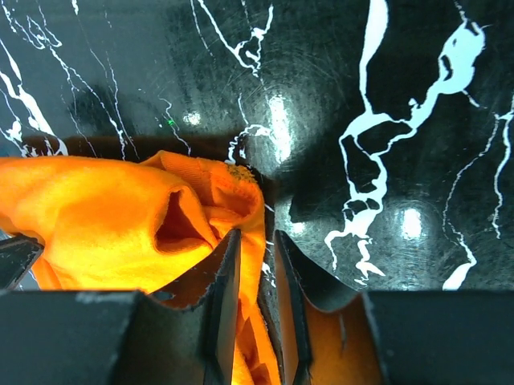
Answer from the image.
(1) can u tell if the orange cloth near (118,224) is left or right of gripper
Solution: Left.
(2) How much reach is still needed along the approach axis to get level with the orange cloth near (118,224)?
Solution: 0.3in.
